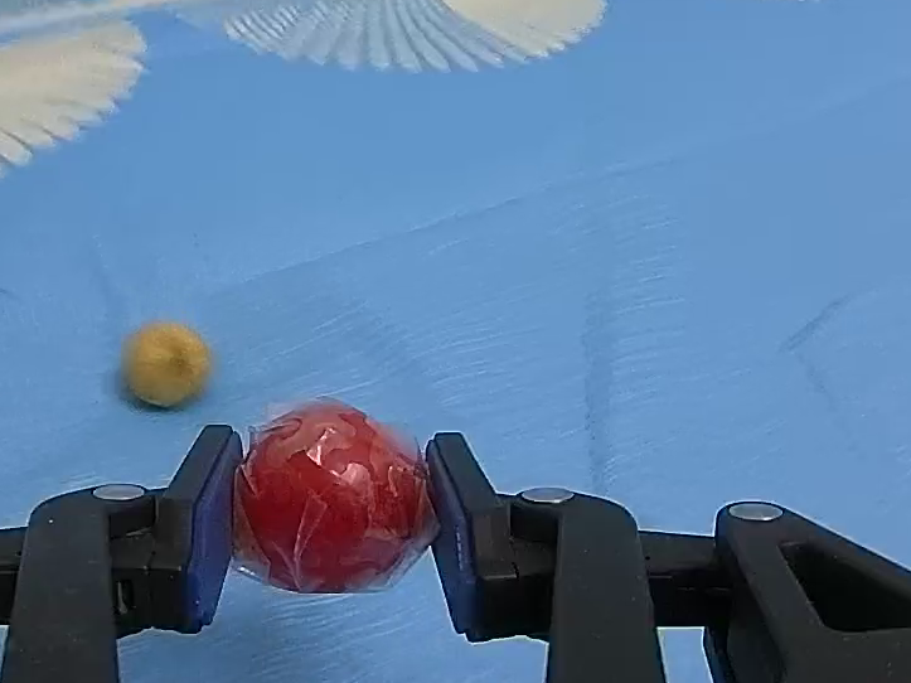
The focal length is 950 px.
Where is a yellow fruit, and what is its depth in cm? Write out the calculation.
Position in the image: (164, 362)
Edges: (122, 364), (211, 364)
Size in the image = 211 - 122 = 89 px
Real size ≈ 2.6 cm
Distance = focal length × real size / size in the image = 950 × 2.6 / 89 = 27.8 cm
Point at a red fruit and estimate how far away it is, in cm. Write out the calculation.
Position in the image: (332, 492)
Edges: (335, 403), (335, 591)
Size in the image = 591 - 403 = 188 px
Real size ≈ 2.7 cm
Distance = focal length × real size / size in the image = 950 × 2.7 / 188 = 13.6 cm
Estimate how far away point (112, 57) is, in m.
0.486
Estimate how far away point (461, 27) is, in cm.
52.0
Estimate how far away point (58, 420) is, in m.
0.268
